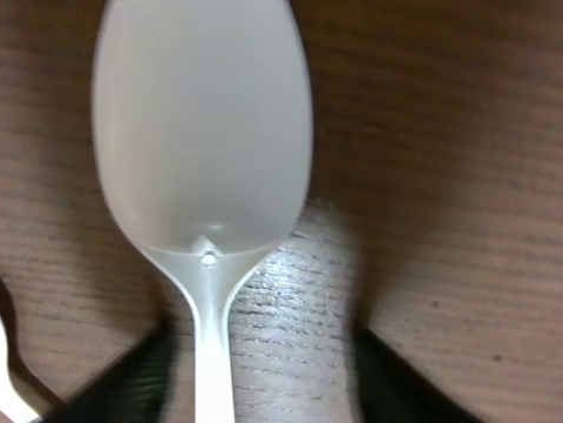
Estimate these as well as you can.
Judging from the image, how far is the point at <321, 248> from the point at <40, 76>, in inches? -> approximately 2.5 in
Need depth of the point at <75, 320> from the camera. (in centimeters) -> approximately 8.9 cm
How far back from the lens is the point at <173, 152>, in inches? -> approximately 2.6 in
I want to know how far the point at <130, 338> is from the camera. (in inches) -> approximately 3.7 in
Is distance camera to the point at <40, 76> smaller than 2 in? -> no
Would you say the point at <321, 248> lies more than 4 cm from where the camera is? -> yes
